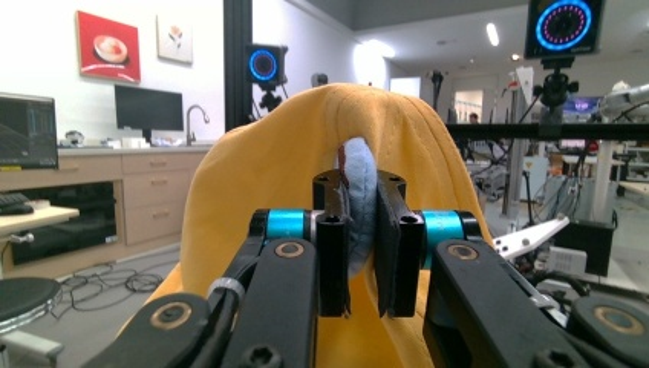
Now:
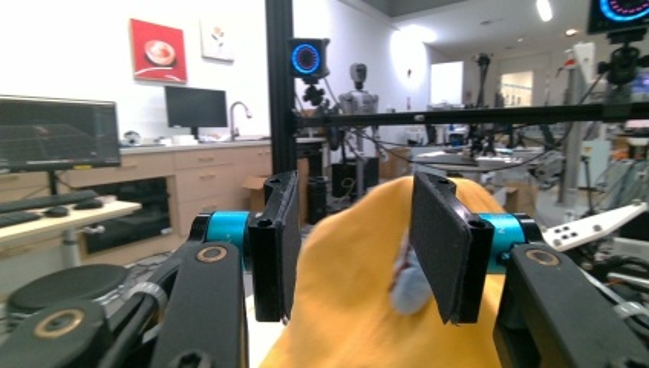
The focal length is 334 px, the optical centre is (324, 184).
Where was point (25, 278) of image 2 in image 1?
out of view
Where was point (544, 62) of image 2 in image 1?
[492, 82]
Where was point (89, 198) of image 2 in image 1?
[17, 203]
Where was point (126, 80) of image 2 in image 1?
[70, 76]
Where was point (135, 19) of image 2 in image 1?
[83, 11]
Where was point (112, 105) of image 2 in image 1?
[51, 101]
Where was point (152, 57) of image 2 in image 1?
[101, 53]
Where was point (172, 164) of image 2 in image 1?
[119, 168]
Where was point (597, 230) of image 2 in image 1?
[526, 244]
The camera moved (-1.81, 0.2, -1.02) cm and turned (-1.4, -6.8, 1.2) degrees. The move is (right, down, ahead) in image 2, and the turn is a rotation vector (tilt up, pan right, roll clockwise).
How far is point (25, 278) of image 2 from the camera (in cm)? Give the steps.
In image 1: out of view, so can't triangulate
Estimated depth ≈ 149.9 cm
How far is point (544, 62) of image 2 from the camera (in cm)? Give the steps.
In image 1: (492, 82)
Lens distortion: small
Corrected for the turn = (492, 82) rotated by (1.4, 6.8, -1.2) degrees = (544, 61)
Disparity in y = 61 - 62 = -1 px, too small to triangulate
Estimated depth ≈ 535.5 cm
